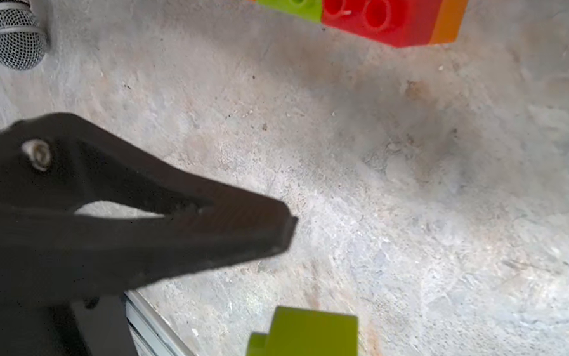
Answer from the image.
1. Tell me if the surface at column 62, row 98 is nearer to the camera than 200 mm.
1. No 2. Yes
1
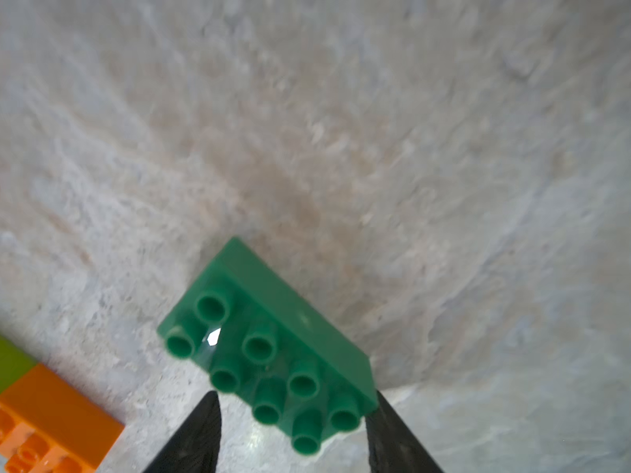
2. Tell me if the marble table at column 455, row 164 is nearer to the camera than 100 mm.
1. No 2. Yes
2
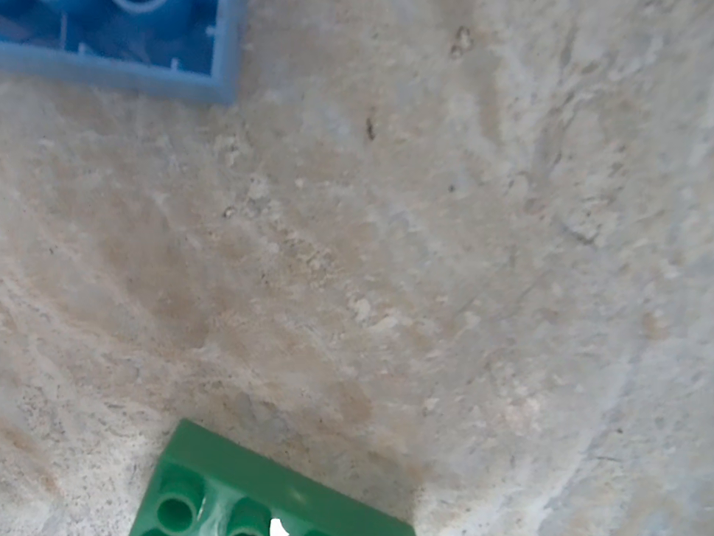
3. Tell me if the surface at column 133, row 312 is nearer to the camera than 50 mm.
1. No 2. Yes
1
